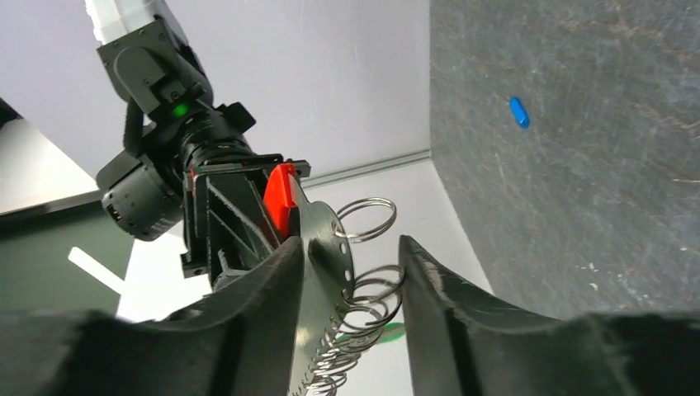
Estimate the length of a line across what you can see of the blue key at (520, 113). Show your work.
Real size: about 4.8 cm
Opposite edges: (511, 96), (527, 127)
Apparent size = sqrt((527 - 511)^2 + (127 - 96)^2) = 35 px
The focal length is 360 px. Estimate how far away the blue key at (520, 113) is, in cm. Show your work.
Depth = focal length * real size / apparent size = 360 * 4.8 / 35 = 49.4 cm
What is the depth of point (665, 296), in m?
0.308
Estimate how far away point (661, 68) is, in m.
0.260
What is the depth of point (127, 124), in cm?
27.9
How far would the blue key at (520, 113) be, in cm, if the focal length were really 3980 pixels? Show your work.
Depth = focal length * real size / apparent size = 3980 * 4.8 / 35 = 545.8 cm
